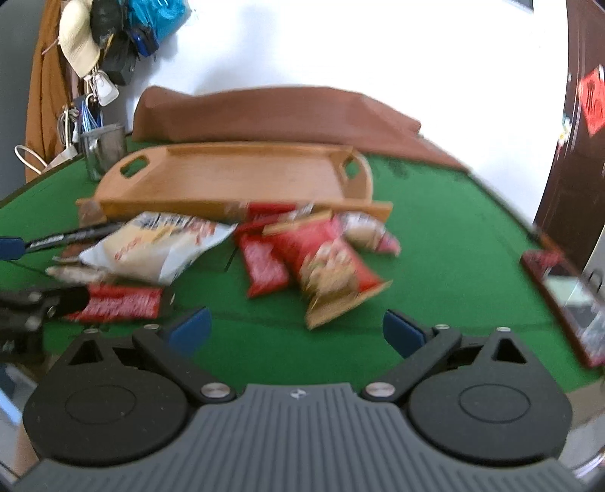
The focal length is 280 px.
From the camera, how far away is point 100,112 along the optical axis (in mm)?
790

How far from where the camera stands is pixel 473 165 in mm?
1006

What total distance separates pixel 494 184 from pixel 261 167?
112.3cm

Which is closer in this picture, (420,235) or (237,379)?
(237,379)

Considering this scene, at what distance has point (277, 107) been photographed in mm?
628

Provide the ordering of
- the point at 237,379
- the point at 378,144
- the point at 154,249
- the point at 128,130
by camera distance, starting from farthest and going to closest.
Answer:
the point at 128,130
the point at 378,144
the point at 154,249
the point at 237,379

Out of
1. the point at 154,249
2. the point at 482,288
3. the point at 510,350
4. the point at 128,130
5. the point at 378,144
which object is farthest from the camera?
the point at 128,130

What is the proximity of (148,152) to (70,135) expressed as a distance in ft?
2.513

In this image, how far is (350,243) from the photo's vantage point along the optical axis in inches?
10.28

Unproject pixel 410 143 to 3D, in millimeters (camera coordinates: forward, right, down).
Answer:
(555, 245, -214)

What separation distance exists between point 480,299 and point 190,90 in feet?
3.989

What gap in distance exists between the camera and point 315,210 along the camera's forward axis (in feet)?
0.920

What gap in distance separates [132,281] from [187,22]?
3.863 feet

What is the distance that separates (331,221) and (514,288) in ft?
0.653

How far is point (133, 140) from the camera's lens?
662 millimetres

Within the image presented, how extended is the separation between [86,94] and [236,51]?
2.038 ft

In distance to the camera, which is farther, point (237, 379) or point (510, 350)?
point (237, 379)

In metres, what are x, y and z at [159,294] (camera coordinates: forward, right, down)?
(0.185, -0.100, 0.038)

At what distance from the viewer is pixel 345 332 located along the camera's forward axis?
17.9cm

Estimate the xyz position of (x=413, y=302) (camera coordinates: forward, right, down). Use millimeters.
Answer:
(204, 90, 47)

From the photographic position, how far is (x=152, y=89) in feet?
1.948

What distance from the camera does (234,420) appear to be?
0.045 meters

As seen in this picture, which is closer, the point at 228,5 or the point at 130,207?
the point at 130,207
